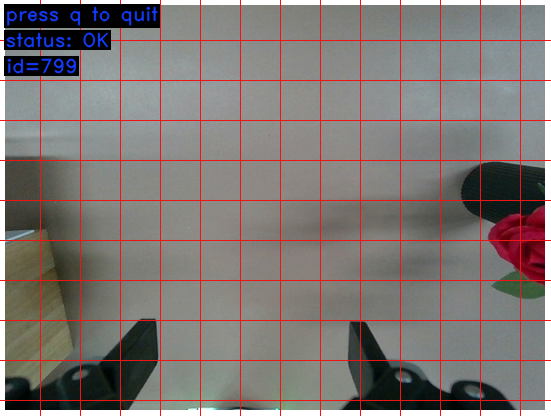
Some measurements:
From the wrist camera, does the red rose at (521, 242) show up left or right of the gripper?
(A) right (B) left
(A)
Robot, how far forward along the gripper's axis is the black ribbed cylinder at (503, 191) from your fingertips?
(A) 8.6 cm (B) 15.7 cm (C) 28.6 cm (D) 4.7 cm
(C)
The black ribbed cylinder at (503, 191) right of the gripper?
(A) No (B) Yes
(B)
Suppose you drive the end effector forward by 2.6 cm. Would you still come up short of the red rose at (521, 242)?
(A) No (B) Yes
(B)
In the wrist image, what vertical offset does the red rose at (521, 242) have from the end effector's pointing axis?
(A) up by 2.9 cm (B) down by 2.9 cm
(A)
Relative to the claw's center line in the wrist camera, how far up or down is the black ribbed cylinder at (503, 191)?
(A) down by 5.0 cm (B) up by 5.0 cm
(B)
